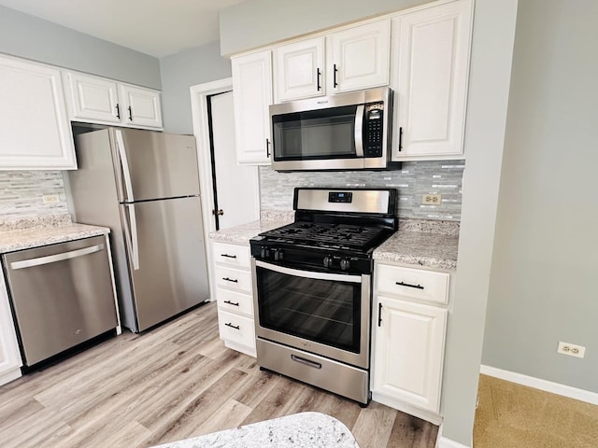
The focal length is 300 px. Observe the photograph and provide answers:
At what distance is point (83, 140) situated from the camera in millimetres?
2520

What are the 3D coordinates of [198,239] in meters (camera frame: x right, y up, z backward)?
(-1.03, -0.16, -3.09)

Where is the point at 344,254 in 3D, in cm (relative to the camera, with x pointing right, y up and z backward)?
(24, -16, -162)

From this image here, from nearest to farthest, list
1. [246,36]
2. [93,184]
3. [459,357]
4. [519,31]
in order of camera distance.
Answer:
[459,357] < [519,31] < [246,36] < [93,184]

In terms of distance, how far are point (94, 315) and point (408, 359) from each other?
2.41 m

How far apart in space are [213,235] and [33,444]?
4.86 feet

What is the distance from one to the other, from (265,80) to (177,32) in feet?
3.52

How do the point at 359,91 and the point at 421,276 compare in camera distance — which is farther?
the point at 359,91

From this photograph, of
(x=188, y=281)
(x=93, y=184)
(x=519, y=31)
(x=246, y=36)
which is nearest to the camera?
(x=519, y=31)

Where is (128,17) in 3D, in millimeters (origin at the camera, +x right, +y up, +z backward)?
(-1281, 1555, -2264)

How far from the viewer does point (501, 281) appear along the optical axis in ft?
6.27

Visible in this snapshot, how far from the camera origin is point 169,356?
7.71ft

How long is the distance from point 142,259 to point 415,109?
2.38 m

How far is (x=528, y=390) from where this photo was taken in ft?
6.21

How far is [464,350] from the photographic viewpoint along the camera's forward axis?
135 centimetres

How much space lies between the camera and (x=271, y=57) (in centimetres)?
206

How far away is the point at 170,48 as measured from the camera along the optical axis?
284 centimetres

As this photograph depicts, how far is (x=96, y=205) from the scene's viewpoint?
2574 mm

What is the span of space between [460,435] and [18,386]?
275cm

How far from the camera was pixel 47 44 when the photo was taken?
7.59ft

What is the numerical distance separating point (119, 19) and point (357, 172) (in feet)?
7.05

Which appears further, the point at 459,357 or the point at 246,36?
the point at 246,36

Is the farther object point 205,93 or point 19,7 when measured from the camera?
point 205,93
